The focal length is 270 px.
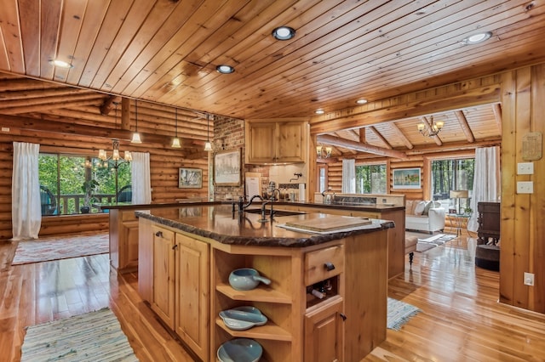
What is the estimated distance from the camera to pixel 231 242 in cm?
152

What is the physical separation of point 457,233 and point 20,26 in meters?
8.94

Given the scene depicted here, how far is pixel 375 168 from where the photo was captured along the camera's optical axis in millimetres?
10453

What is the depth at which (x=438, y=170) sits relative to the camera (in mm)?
8703

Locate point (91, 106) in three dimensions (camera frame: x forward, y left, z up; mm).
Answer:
(7105, 4795, 1974)

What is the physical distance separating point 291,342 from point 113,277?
317 centimetres

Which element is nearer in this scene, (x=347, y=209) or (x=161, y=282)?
(x=161, y=282)

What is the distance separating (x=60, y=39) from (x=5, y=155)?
5975 millimetres

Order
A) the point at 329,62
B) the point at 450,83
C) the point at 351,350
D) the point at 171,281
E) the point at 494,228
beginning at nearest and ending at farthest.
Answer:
the point at 351,350
the point at 171,281
the point at 329,62
the point at 450,83
the point at 494,228

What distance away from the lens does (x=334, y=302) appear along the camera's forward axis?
1695 millimetres

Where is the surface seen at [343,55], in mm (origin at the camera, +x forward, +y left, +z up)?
(2602, -690, 1219)

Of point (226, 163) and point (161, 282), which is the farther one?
point (226, 163)

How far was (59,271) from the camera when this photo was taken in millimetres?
3943

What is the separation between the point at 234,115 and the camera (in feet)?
16.1

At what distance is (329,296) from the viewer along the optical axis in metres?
1.72

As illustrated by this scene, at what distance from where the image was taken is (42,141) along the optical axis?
22.0ft

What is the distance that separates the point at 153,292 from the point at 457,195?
7.61 meters

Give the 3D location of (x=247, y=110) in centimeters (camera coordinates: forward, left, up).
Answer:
(454, 43, 119)

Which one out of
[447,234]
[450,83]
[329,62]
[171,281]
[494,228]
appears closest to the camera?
[171,281]

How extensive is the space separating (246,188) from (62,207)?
5545 millimetres

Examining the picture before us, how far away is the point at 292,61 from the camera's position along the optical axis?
274cm

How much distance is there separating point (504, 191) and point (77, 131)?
23.9ft

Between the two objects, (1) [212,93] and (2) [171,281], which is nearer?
(2) [171,281]
